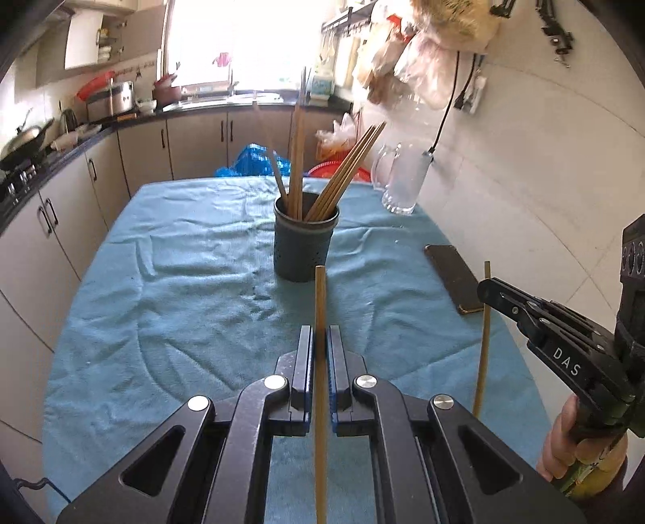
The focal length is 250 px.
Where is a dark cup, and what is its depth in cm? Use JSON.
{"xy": [301, 244], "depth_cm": 30.0}
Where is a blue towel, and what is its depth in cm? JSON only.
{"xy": [182, 308], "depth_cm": 28.1}
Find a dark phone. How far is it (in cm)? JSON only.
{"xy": [458, 279], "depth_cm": 39.7}
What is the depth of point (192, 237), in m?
0.380
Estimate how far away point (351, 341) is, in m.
0.293
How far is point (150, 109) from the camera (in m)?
1.038
